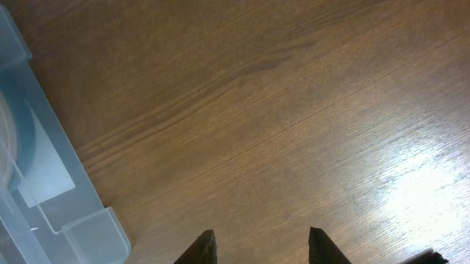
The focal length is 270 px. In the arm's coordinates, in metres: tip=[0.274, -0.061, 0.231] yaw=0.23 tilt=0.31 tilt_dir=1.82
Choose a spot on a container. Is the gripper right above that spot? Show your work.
Container: pixel (64, 246)
Going straight down, the gripper lands at: (257, 150)
Error right in the image ≈ -0.257 m
Error up in the image ≈ -0.132 m
Image right, in the arm's axes = (cos(yaw), sin(yaw)) = (cos(0.23), sin(0.23)) = (0.974, 0.228)
Image up, in the arm's axes = (-sin(yaw), cos(yaw)) = (-0.228, 0.974)
Move = error right × image right + error up × image up = -0.257 × (0.974, 0.228) + (-0.132) × (-0.228, 0.974) = (-0.220, -0.187) m
New position = tip + move = (0.274, -0.061) + (-0.220, -0.187) = (0.054, -0.248) m
Distance to move = √((-0.220)² + (-0.187)²) = 0.289 m
Lined up (within 0.02 m)? 0.289 ≥ 0.02, so no
